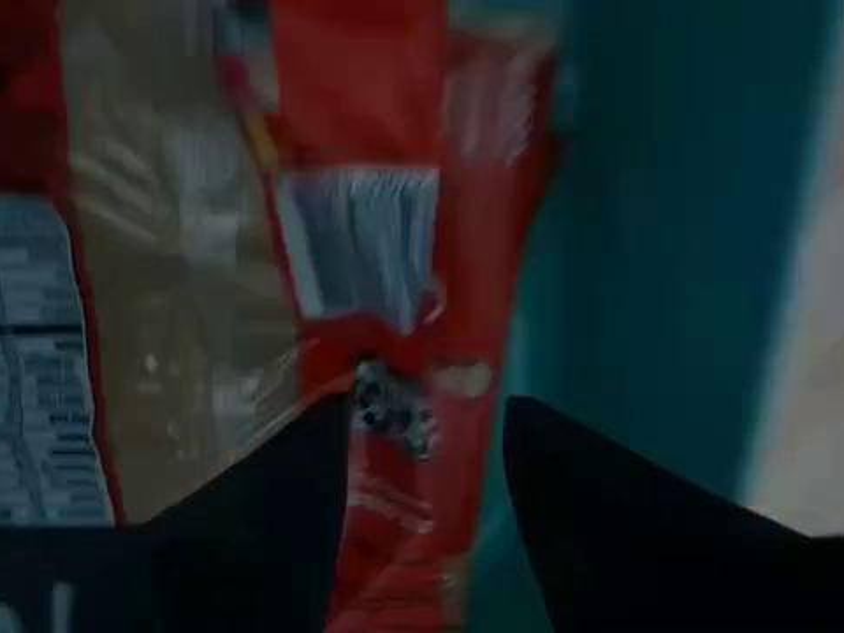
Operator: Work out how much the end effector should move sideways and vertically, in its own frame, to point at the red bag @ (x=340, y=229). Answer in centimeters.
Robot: Left: 1.9 cm, up: 3.2 cm.
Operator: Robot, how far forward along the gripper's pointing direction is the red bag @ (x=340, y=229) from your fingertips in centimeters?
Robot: 2.5 cm.
